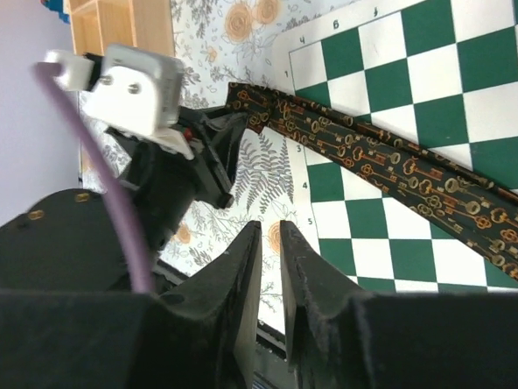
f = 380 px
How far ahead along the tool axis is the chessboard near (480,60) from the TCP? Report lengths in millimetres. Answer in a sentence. The axial distance from the jaws to the chessboard near (480,60) is 157 mm.
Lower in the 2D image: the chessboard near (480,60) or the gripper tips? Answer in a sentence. In the 2D image, the gripper tips appear lower than the chessboard near (480,60).
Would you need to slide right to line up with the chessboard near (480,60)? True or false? True.
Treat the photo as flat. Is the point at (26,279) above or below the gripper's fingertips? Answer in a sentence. The point at (26,279) appears below the gripper's fingertips in the photo.
